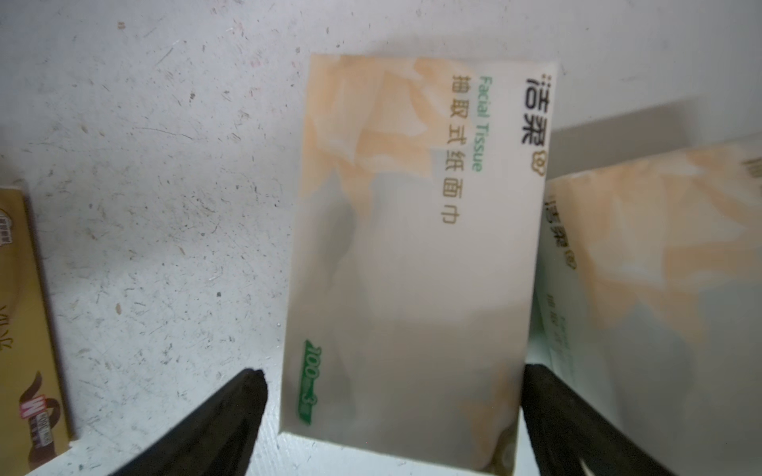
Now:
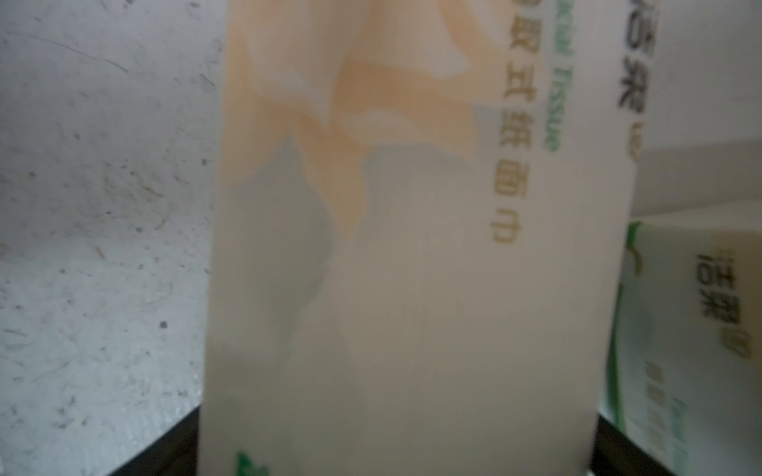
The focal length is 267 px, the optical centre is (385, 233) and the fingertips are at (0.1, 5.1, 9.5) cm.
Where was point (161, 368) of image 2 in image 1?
[219, 323]
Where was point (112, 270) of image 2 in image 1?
[189, 261]
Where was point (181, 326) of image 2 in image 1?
[229, 295]
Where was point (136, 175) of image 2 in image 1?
[199, 200]
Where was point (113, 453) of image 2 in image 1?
[194, 380]
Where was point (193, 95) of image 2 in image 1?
[228, 147]
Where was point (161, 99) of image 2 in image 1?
[211, 152]
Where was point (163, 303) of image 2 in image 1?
[218, 280]
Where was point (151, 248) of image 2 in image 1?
[210, 245]
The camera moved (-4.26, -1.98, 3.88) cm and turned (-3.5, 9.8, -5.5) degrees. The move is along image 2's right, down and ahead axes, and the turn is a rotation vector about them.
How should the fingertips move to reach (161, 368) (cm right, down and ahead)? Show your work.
Match in image 1: (219, 323)
Lens distortion: small
With the camera's turn undone = (219, 323) rotated by (3.5, -9.8, 5.5) degrees = (143, 296)
Parallax in y = 296 - 368 = -72 px
Pixels from centre = 296 - 233 = 63 px
Depth = (focal length * move down - pixels from centre * move ahead) / parallax = (267 * (-1.98) - 63 * 3.88) / (-72) = (-528.66 - 244.44) / (-72) = -773.1 / (-72) = 10.7 cm
Right of the camera: about -9.0 cm
Down from the camera: about 5.1 cm
From the fingertips = (right, down, depth) - fingertips = (-9.0, 5.1, 10.7) - (0.1, 5.1, 9.5) = (-9.1, 0.0, 1.2) cm
Between the fingers? no
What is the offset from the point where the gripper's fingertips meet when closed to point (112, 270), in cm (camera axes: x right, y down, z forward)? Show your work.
Match in image 1: (189, 261)
Lens distortion: small
With the camera's turn undone = (189, 261) rotated by (3.5, -9.8, 5.5) degrees = (107, 223)
Parallax in y = 223 - 270 = -47 px
Pixels from centre = 223 - 233 = -10 px
Depth = (focal length * move down - pixels from centre * move ahead) / parallax = (267 * (-1.98) - (-10) * 3.88) / (-47) = (-528.66 - (-38.8)) / (-47) = -489.86 / (-47) = 10.4 cm
Right of the camera = (x - centre x) * depth / focal length = (112 - 385) * 10.4 / 267 = -10.6 cm
Down from the camera = (y - centre y) * depth / focal length = (270 - 233) * 10.4 / 267 = 1.4 cm
From the fingertips = (right, down, depth) - fingertips = (-10.6, 1.4, 10.4) - (0.1, 5.1, 9.5) = (-10.7, -3.7, 0.9) cm
Between the fingers? no
